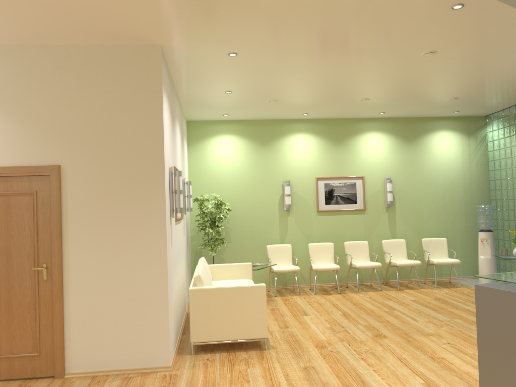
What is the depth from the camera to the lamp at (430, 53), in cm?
519.9
